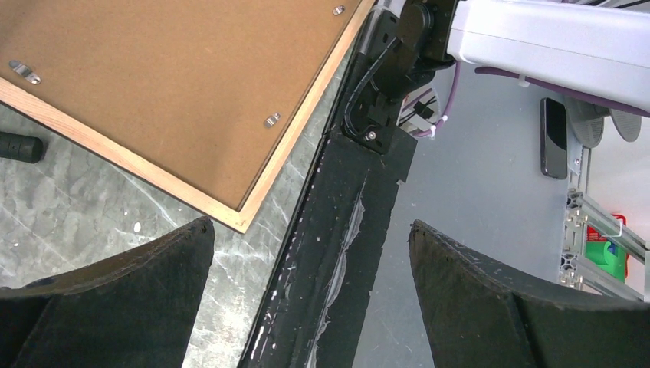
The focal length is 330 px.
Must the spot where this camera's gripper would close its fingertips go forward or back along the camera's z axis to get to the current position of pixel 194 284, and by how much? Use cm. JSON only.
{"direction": "back", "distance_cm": 2.3}

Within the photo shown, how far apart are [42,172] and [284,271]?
0.228m

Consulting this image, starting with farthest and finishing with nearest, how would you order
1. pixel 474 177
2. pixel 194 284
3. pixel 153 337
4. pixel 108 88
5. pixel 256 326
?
1. pixel 474 177
2. pixel 256 326
3. pixel 108 88
4. pixel 194 284
5. pixel 153 337

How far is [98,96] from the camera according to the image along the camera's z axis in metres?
0.281

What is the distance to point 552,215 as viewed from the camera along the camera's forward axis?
0.596m

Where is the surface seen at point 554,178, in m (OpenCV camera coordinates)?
(0.431, -0.015, 0.613)

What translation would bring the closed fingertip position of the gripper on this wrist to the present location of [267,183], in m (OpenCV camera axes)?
(-0.050, -0.020, 0.184)

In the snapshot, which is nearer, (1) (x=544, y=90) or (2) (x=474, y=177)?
(2) (x=474, y=177)

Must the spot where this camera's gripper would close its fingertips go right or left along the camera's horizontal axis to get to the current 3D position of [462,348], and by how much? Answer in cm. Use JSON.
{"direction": "right", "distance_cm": 4.4}

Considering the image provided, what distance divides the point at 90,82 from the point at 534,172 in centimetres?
65.3

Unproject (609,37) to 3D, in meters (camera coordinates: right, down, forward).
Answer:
(0.192, -0.099, 0.220)

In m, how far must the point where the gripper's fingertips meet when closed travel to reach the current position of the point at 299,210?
0.225

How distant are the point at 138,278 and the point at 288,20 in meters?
0.360

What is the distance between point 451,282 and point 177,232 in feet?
0.310

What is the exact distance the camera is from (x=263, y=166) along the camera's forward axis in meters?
0.341

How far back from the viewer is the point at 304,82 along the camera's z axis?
37.7 centimetres

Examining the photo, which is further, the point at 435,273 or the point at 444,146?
the point at 444,146

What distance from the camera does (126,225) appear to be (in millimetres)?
288

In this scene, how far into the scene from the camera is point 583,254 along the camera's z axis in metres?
0.635

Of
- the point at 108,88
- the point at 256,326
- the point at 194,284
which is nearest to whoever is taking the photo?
the point at 194,284

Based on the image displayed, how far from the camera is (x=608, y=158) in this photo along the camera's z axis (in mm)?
712

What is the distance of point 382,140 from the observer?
1.382 ft

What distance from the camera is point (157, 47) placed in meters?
0.307

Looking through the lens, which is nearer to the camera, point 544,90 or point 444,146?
point 444,146

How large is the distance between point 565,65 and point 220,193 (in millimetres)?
304

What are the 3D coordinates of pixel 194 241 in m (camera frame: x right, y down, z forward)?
(-0.050, 0.021, 0.126)

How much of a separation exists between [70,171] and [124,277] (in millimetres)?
253
